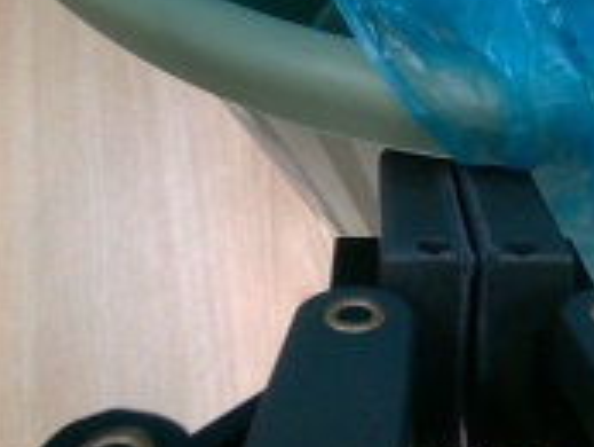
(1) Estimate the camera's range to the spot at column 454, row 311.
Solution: Looks like 0.080m.
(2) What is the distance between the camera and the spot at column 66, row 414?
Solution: 0.282m, roughly.
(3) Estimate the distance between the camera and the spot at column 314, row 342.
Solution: Maybe 0.070m.
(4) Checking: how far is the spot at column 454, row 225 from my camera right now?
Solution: Its depth is about 0.085m.
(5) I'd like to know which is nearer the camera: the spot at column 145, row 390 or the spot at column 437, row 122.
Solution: That would be the spot at column 437, row 122.
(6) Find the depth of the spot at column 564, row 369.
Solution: Close to 0.070m.
